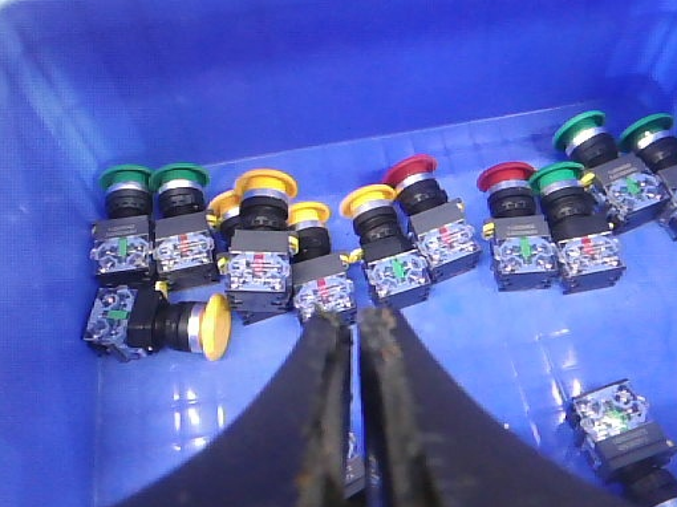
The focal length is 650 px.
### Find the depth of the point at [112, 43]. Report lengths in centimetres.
35.5 cm

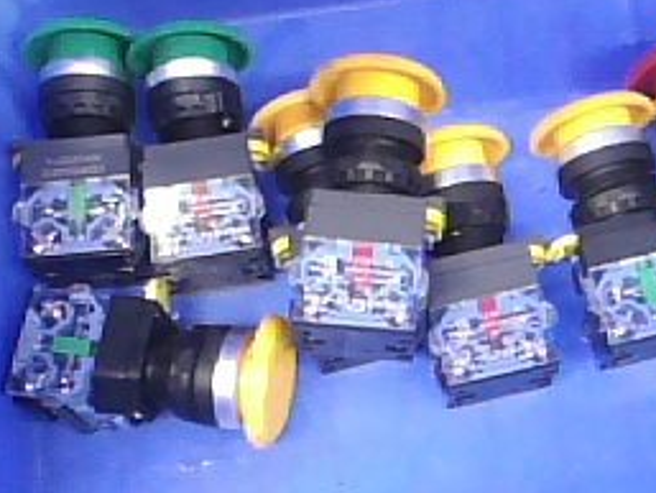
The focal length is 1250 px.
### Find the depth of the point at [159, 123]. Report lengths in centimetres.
37.8 cm

